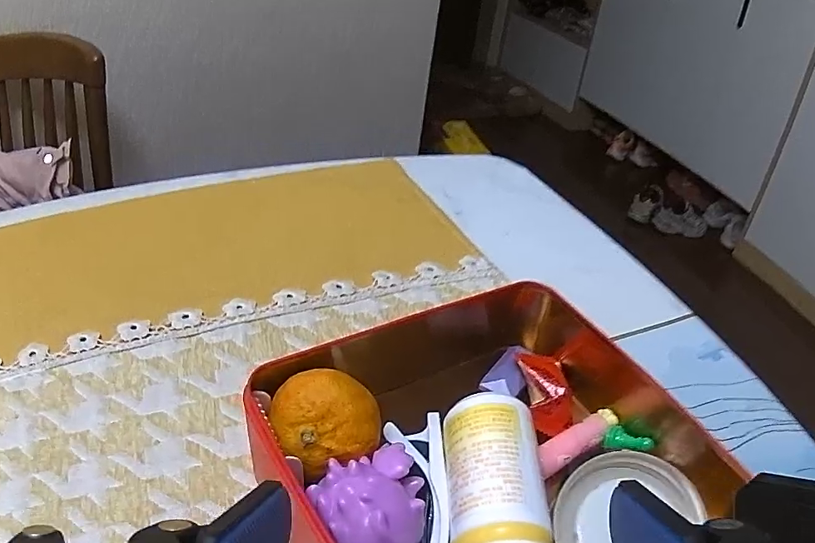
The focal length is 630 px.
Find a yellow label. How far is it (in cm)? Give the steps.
Location: (489, 453)
Endpoints: (446, 466), (522, 456)
Apparent size = √((522 - 446)² + (466 - 456)²) = 77 px
Real size ≈ 3.4 cm
Distance = focal length × real size / apparent size = 630 × 3.4 / 77 = 27.8 cm
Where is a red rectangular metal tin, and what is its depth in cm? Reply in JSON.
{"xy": [572, 319], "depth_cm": 34.7}
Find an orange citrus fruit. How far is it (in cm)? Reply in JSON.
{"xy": [325, 415], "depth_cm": 26.8}
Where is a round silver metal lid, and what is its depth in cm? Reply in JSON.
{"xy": [585, 530], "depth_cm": 27.1}
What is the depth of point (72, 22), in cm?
84.2
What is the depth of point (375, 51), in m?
1.196
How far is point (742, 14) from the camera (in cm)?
172.0
